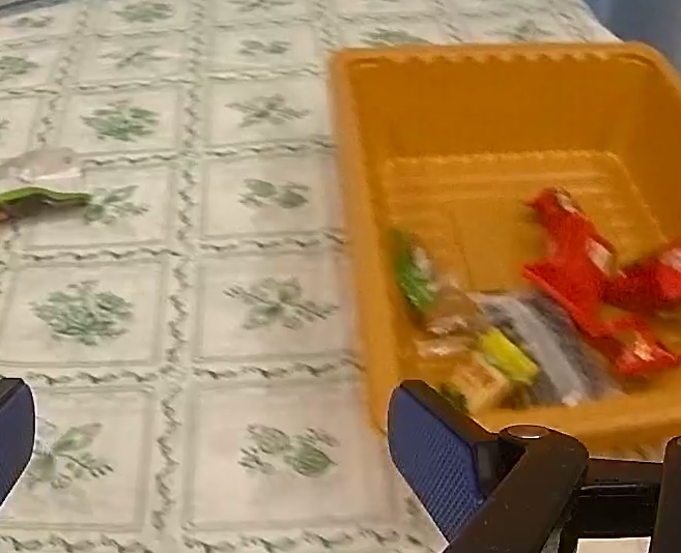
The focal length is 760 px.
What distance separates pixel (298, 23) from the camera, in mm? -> 606 mm.
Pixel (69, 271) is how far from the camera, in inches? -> 15.8 in.
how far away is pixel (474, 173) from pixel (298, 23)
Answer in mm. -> 229 mm.
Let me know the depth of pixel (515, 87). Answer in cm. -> 45.9 cm.
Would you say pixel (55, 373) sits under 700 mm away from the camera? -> Yes.
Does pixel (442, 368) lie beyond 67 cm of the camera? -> No.
